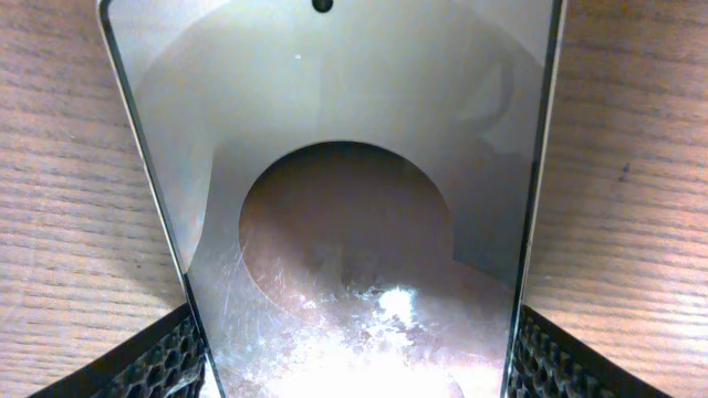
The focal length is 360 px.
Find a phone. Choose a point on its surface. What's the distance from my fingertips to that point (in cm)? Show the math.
Where the fingertips would meet: pixel (353, 326), depth ≈ 9.5 cm
Phone: pixel (340, 117), depth ≈ 6.9 cm
Ahead = object depth - fingertip depth = 6.9 - 9.5 = -2.6 cm
Right of the fingertips ≈ -0.2 cm
Down from the fingertips ≈ -4.9 cm
Total distance = √(ahead² + right² + down²) = √((-2.6)² + (-0.2)² + (-4.9)²) = 5.6 cm
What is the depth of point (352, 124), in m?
0.070
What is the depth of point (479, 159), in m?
0.074
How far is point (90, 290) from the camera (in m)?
0.091
